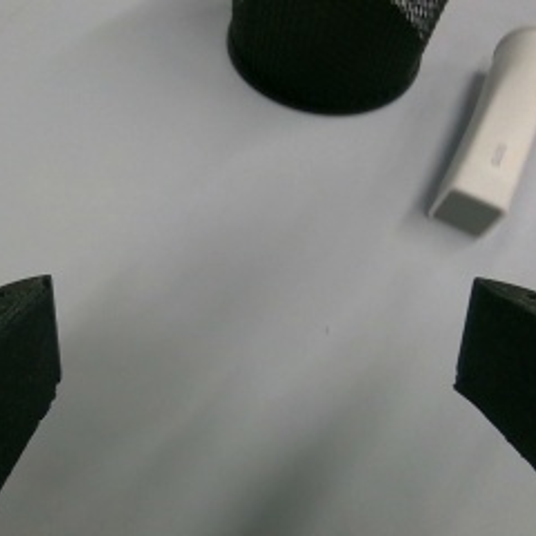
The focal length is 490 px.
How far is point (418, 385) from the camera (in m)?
0.148
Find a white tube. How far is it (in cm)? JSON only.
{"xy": [530, 56], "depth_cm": 18.0}
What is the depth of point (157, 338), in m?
0.153
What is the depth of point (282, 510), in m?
0.131
